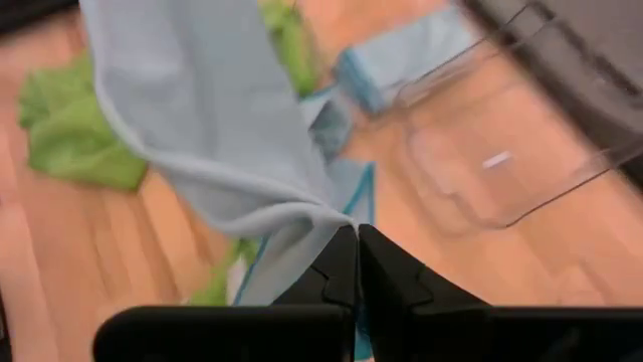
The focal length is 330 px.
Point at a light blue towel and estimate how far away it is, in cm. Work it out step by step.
Pixel: (387, 61)
Edges: (345, 90), (465, 26)
Apparent span = sqrt((465 - 345)^2 + (90 - 26)^2) = 136 px
True span ≈ 19.0 cm
Distance from the camera = focal length * true span / apparent span = 330 * 19.0 / 136 = 46.1 cm
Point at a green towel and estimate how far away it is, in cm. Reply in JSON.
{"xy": [78, 152], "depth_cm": 40.4}
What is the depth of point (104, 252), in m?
0.387
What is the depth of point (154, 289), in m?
0.372
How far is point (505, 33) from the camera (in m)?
0.480
